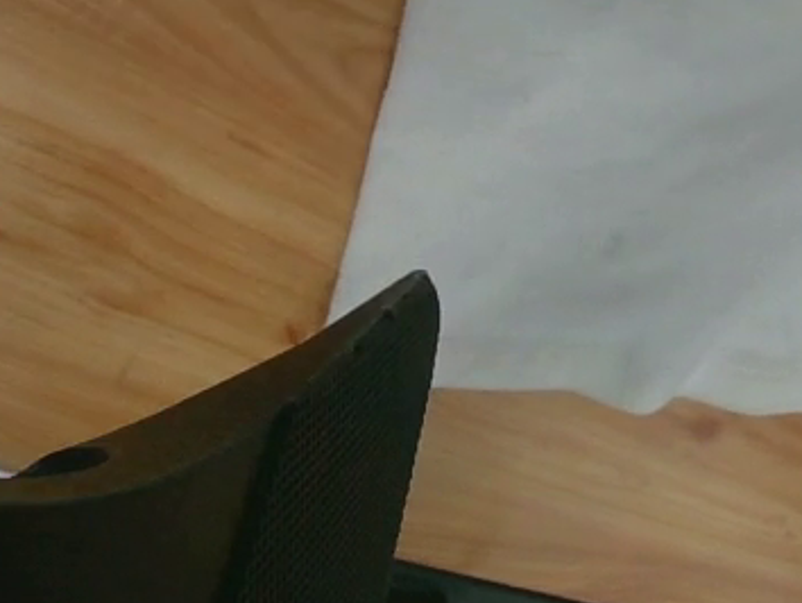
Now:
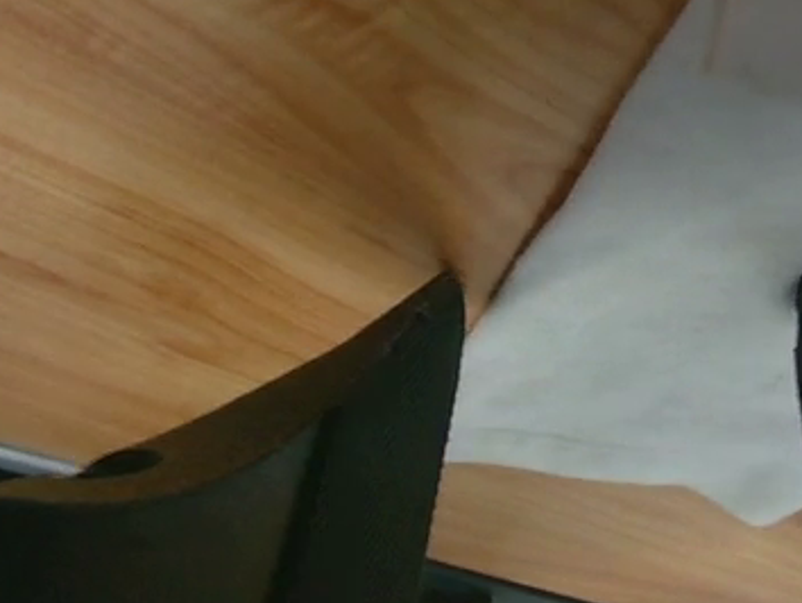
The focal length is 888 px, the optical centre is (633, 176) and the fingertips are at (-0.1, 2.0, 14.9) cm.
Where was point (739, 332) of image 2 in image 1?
[568, 188]
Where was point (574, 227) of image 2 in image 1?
[404, 101]
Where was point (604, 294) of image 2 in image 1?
[446, 164]
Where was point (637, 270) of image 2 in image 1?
[467, 134]
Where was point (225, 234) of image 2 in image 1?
[132, 160]
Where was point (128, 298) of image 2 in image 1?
[58, 246]
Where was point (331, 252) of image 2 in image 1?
[219, 166]
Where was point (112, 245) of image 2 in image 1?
[40, 187]
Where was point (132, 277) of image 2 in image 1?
[60, 221]
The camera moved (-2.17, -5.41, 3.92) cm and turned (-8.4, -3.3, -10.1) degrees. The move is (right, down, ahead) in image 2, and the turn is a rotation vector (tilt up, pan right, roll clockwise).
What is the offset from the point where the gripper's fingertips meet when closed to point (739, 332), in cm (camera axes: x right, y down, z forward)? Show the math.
Same point in image 1: (568, 188)
Lens distortion: small
With the camera's turn undone = (568, 188) rotated by (8.4, 3.3, 10.1) degrees = (629, 51)
Shift in y = 51 - 332 = -281 px
Pixels from centre = 51 - 176 = -125 px
Depth = (focal length × move down - pixels from centre × move ahead) / shift = (888 × (-5.41) - (-125) × 3.92) / (-281) = (-4804.08 - (-490)) / (-281) = -4314.08 / (-281) = 15.4 cm
Right of the camera = (x - centre x) × depth / focal length = (739 - 633) × 15.4 / 888 = 1.8 cm
Down from the camera = (y - centre y) × depth / focal length = (332 - 176) × 15.4 / 888 = 2.7 cm
Offset = (right, down, depth) - fingertips = (1.8, 2.7, 15.4) - (-0.1, 2.0, 14.9) = (1.9, 0.7, 0.5) cm
Between the fingers? yes
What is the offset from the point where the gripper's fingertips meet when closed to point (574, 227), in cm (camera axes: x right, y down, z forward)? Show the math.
Same point in image 1: (404, 101)
Lens distortion: small
With the camera's turn undone = (404, 101) rotated by (8.4, 3.3, 10.1) degrees = (481, -66)
Shift in y = -66 - 227 = -293 px
Pixels from centre = -66 - 176 = -242 px
Depth = (focal length × move down - pixels from centre × move ahead) / shift = (888 × (-5.41) - (-242) × 3.92) / (-293) = (-4804.08 - (-948.64)) / (-293) = -3855.44 / (-293) = 13.2 cm
Right of the camera = (x - centre x) × depth / focal length = (574 - 633) × 13.2 / 888 = -0.9 cm
Down from the camera = (y - centre y) × depth / focal length = (227 - 176) × 13.2 / 888 = 0.8 cm
Offset = (right, down, depth) - fingertips = (-0.9, 0.8, 13.2) - (-0.1, 2.0, 14.9) = (-0.8, -1.2, -1.7) cm
Between the fingers? no
